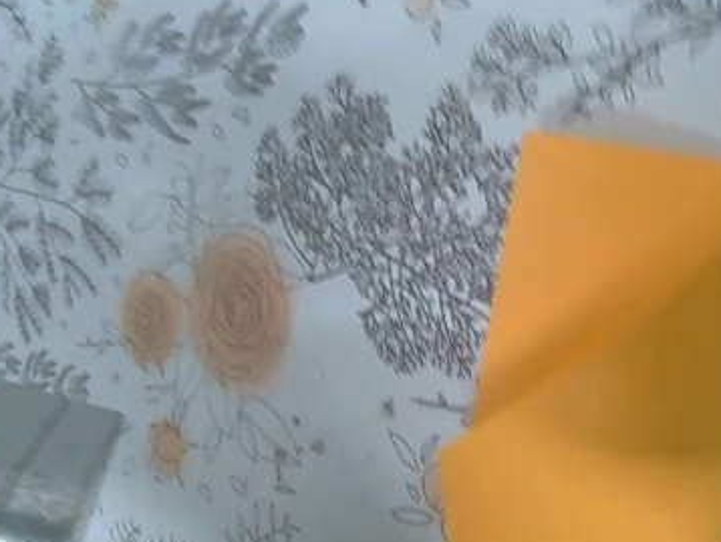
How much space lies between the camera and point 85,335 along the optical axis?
27.0cm

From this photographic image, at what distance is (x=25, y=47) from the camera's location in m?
0.294

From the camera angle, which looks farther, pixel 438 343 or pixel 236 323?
pixel 236 323

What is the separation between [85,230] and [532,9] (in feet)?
0.566

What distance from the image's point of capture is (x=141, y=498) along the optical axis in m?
0.248

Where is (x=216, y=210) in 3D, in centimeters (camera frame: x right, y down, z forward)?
(-3.8, -1.6, 22.0)

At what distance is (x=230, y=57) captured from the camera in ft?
0.704

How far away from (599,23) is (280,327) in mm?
105

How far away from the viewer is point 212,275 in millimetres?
221

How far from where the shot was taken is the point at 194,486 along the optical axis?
0.749 ft

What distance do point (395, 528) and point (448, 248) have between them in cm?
6.4

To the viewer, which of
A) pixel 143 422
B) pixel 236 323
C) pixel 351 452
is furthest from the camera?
pixel 143 422

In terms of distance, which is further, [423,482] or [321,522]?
[321,522]

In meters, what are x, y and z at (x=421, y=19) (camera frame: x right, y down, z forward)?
(0.013, -0.052, 0.170)

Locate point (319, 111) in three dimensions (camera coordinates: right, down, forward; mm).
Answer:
(-9, -37, 192)

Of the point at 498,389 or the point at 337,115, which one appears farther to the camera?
the point at 337,115

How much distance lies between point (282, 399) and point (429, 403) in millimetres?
48

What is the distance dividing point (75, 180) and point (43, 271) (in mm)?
38

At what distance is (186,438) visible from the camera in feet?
0.759

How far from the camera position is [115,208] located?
25.5cm

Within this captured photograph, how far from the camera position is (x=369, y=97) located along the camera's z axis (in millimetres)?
180

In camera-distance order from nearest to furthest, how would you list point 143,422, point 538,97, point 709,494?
1. point 709,494
2. point 538,97
3. point 143,422

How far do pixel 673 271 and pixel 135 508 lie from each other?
18.8 cm
